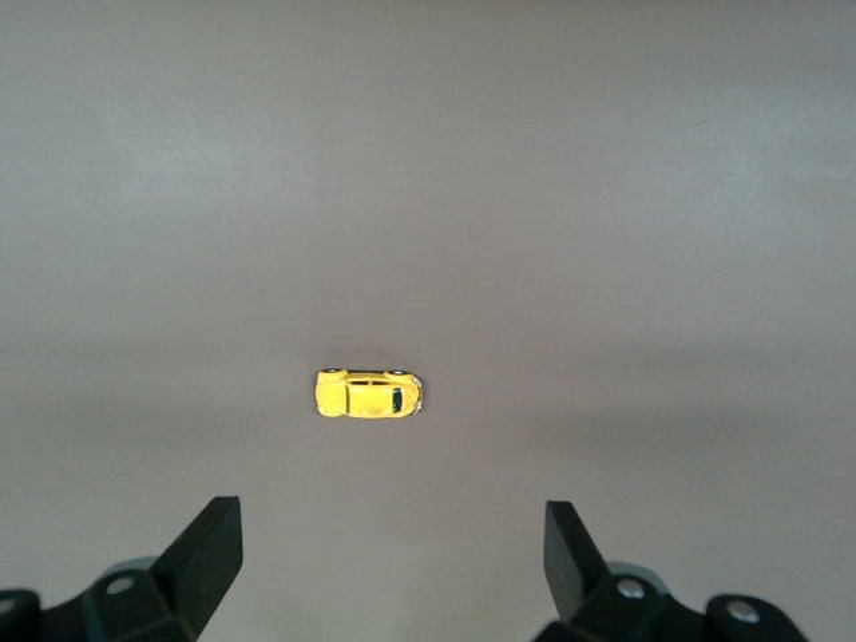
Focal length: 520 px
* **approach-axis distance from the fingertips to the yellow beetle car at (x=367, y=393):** 0.35 m
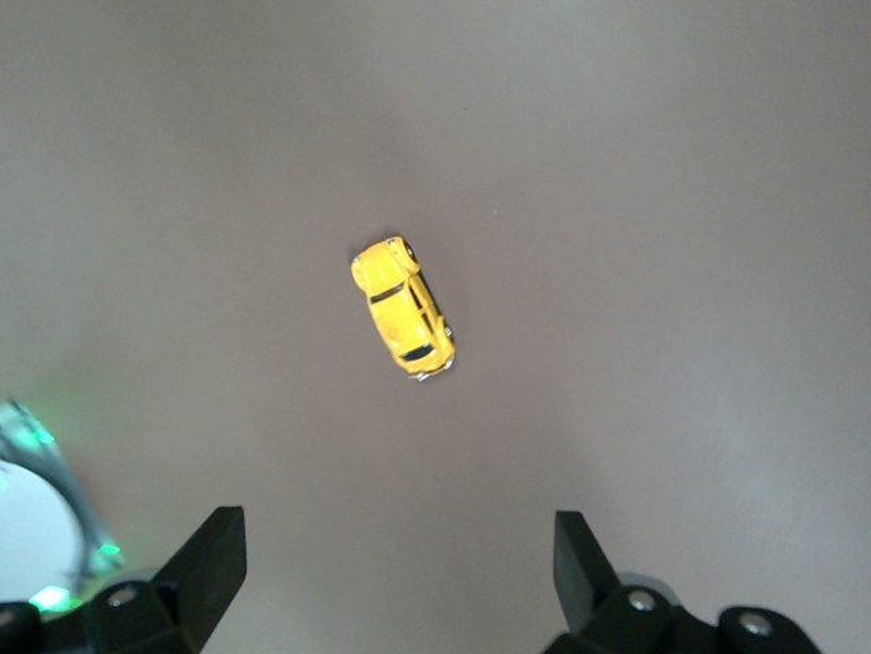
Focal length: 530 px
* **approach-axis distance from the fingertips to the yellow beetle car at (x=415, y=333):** 0.23 m
